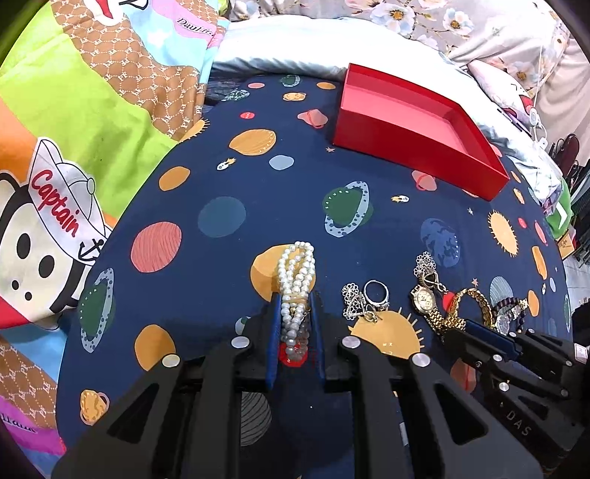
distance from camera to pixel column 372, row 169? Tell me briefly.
About 23.0 cm.

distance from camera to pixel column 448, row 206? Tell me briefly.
About 21.5 cm.

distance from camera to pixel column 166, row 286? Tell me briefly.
About 14.8 cm.

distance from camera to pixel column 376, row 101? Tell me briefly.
About 33.1 cm.

